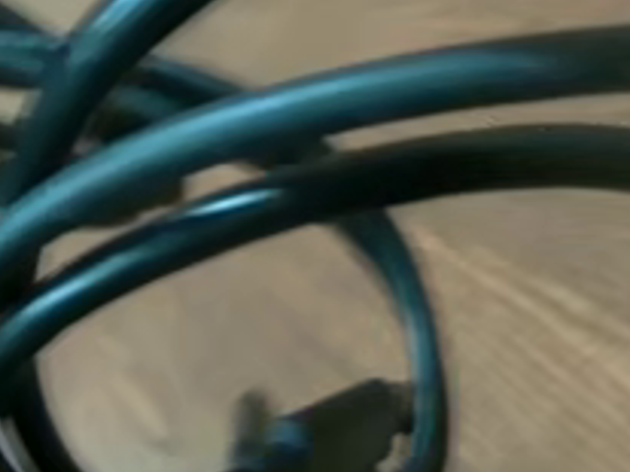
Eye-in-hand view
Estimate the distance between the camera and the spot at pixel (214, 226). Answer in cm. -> About 8.5 centimetres.
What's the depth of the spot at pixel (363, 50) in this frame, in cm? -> About 63.4 centimetres.
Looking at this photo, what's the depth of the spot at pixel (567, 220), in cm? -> About 40.0 centimetres.
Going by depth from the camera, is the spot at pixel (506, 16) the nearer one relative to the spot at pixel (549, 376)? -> Nope.
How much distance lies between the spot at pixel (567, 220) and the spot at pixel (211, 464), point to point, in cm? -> About 20.1 centimetres.
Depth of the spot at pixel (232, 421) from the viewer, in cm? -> About 47.4 centimetres.
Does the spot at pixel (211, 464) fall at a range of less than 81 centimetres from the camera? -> Yep.
